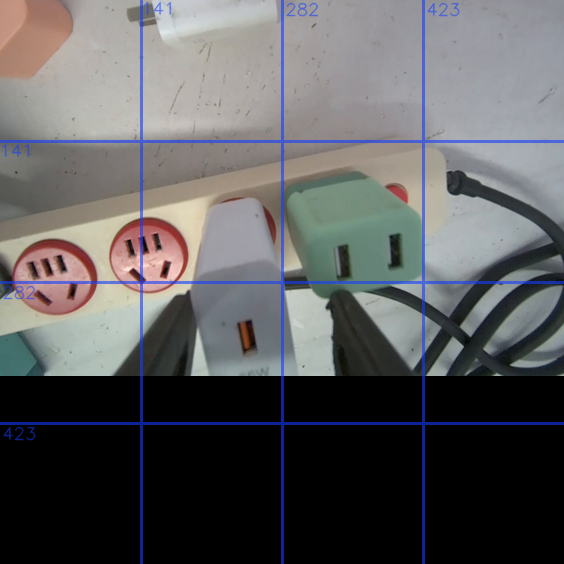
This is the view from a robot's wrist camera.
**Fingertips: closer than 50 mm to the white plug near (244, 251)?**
Yes

